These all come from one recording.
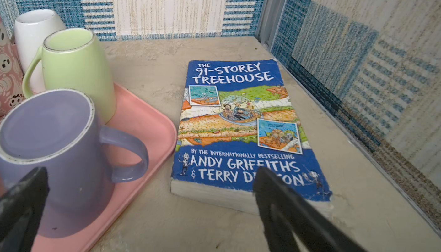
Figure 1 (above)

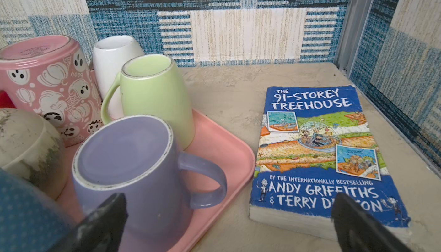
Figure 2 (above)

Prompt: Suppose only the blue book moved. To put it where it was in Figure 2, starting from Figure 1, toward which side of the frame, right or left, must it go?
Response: right

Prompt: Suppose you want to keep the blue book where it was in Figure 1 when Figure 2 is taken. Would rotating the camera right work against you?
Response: no

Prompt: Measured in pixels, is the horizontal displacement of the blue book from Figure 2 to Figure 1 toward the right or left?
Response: left

